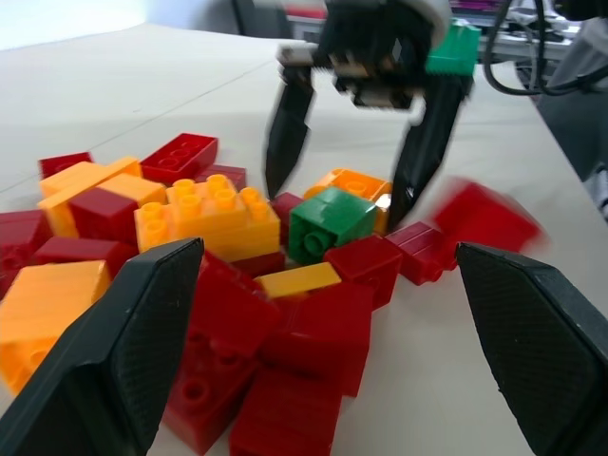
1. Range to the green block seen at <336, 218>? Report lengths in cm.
16.8 cm.
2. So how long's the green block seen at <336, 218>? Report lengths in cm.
4.2 cm.
